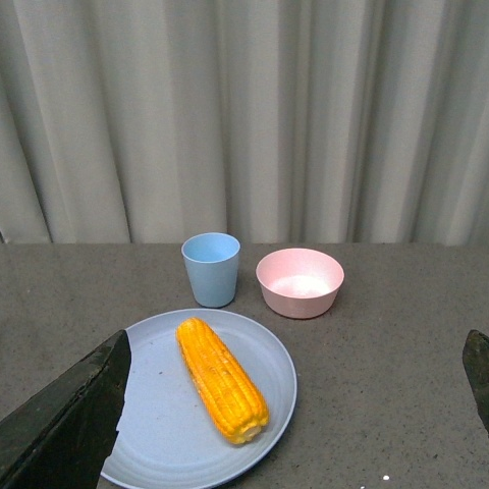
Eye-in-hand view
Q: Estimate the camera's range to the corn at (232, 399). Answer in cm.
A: about 36.9 cm
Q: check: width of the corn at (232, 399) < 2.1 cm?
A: no
